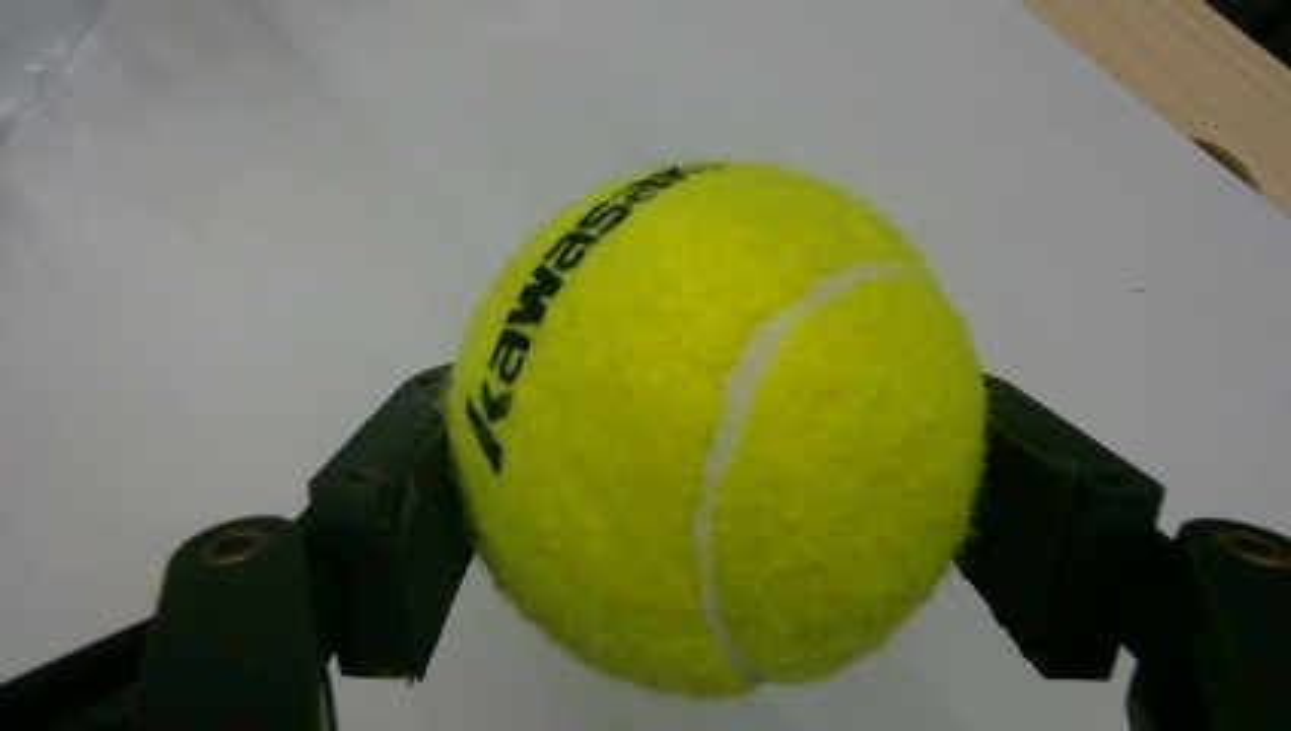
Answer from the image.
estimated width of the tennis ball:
6 centimetres
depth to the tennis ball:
6 centimetres
